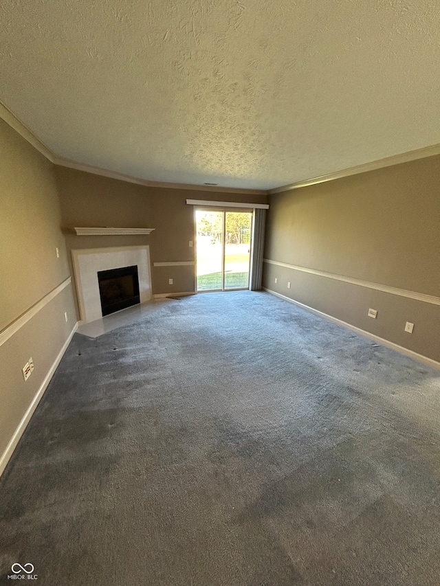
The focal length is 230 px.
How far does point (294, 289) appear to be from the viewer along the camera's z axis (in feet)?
16.3

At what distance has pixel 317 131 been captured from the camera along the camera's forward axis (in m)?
2.13

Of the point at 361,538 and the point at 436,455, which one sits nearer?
the point at 361,538

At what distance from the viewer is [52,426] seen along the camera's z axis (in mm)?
1810

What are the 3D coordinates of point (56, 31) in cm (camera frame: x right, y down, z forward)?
(-77, -123, 108)

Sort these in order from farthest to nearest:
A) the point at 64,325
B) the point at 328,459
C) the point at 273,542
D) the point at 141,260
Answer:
the point at 141,260 > the point at 64,325 > the point at 328,459 > the point at 273,542

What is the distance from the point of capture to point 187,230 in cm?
518

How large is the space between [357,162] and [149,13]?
311cm

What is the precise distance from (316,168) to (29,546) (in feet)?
15.0

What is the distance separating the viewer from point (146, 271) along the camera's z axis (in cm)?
496

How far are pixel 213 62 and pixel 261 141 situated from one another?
124 centimetres

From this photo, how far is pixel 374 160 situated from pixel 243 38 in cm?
277

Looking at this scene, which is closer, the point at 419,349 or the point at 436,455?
the point at 436,455

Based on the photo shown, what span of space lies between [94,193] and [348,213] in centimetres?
403

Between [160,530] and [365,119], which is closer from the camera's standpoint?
[160,530]

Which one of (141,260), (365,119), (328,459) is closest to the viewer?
(328,459)

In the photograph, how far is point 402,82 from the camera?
1411 mm

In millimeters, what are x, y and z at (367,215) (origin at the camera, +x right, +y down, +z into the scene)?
(2123, -1119, 3311)

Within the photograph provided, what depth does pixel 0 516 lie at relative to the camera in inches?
48.4

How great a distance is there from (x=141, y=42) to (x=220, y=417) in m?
2.46

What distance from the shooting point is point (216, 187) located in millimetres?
5043

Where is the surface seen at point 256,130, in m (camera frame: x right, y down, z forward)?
(0.33, -1.51, 2.12)

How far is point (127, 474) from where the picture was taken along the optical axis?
1468mm
